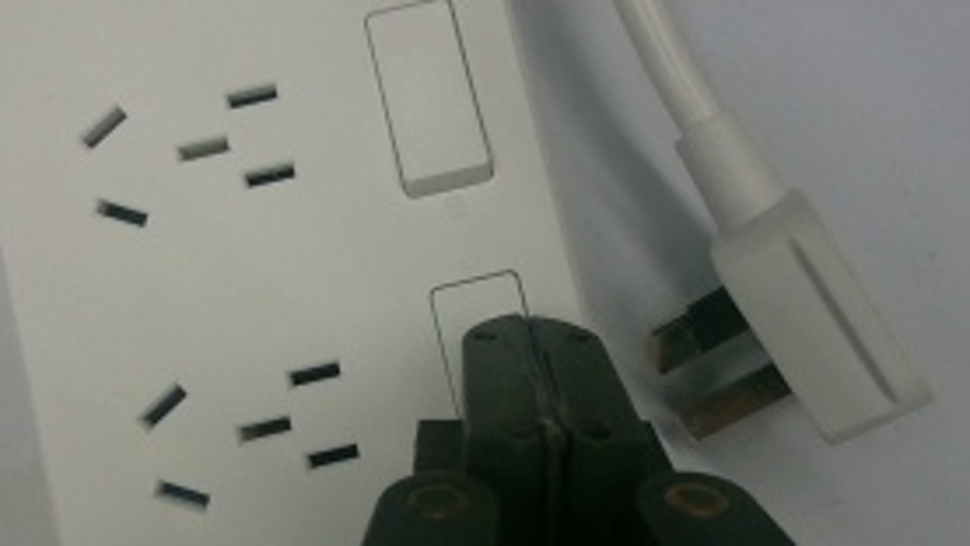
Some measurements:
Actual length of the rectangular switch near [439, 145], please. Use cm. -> About 2.8 cm
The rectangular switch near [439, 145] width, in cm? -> About 1.3 cm
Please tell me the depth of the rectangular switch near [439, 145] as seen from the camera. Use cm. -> About 11.6 cm
